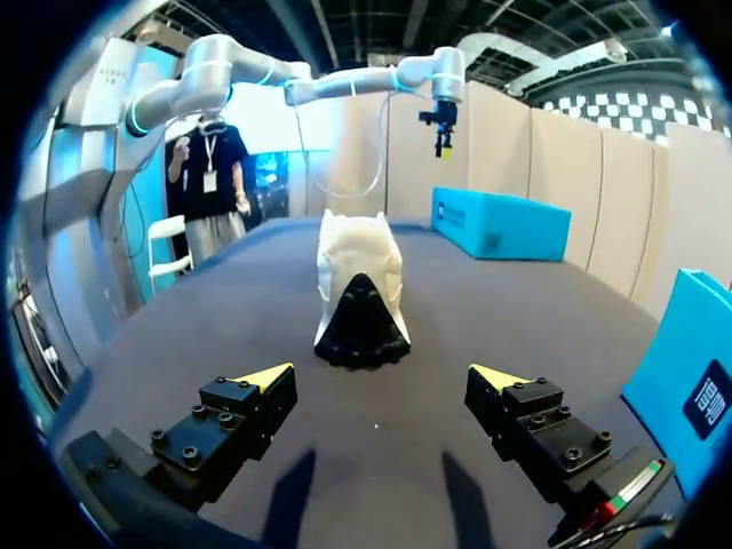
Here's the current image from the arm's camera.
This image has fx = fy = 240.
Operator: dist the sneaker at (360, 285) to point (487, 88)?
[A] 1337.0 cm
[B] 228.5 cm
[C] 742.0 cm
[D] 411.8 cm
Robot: B
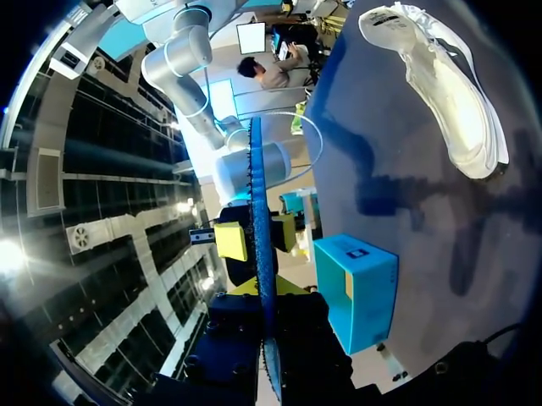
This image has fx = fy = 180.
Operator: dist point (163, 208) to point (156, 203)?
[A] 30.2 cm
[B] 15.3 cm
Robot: A
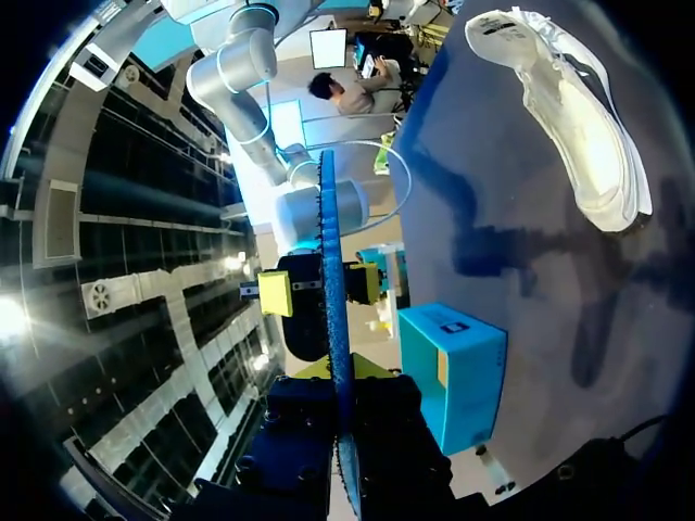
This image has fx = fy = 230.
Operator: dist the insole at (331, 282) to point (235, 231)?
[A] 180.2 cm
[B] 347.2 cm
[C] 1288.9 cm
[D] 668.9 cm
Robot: D
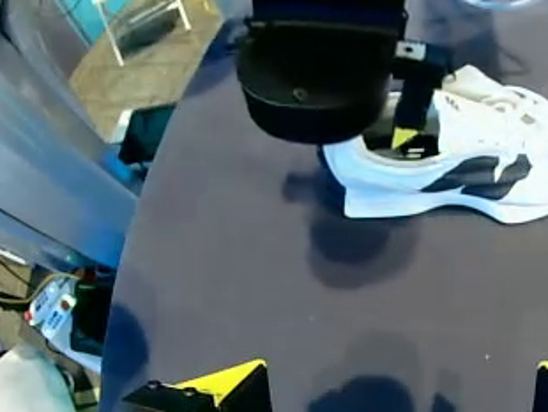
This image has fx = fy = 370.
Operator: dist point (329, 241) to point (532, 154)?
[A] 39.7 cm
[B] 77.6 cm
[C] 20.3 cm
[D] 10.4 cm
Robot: C
